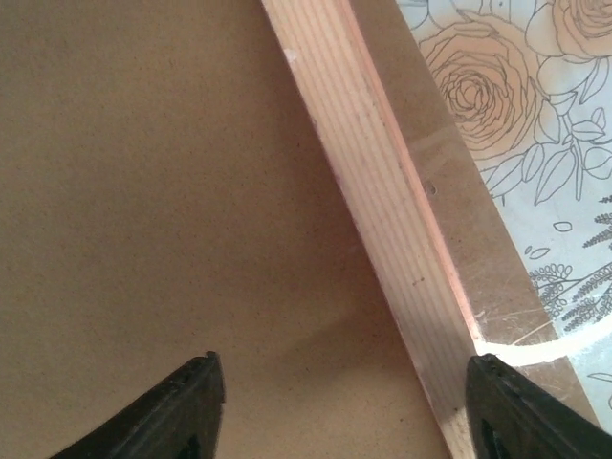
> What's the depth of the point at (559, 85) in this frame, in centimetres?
11.0
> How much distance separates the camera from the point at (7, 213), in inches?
4.9
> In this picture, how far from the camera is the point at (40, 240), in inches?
4.9
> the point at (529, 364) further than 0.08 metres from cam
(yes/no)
yes
